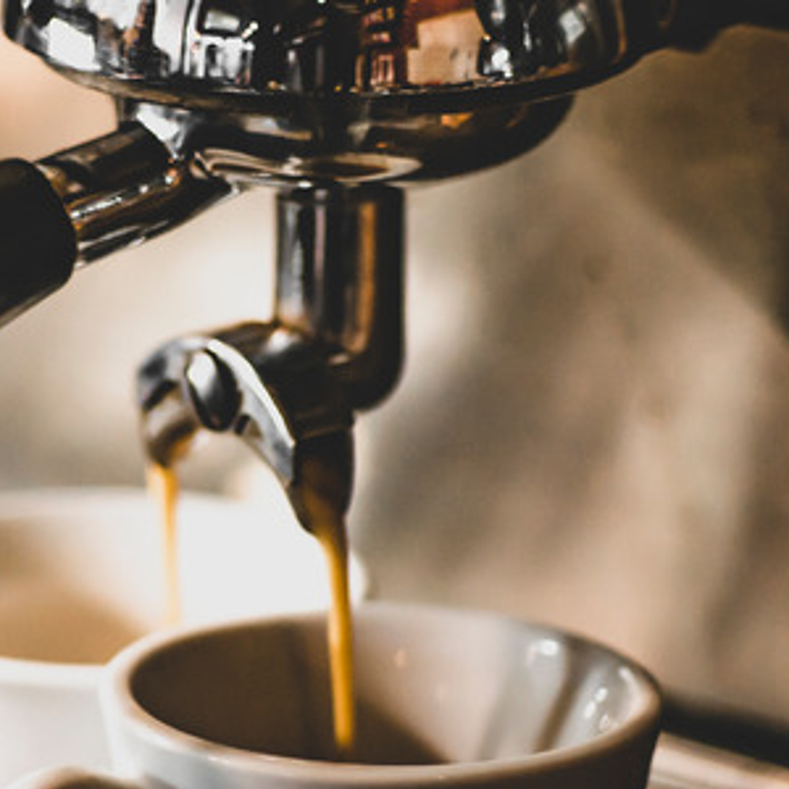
As the crow flies, the chrome portafilter spout at (295, 351) to the white cup rim at (380, 774) is 7.1 centimeters.
The estimated length of the white cup rim at (380, 774) is 7.1 centimeters.
The depth of the chrome portafilter spout at (295, 351) is 43.7 centimeters.
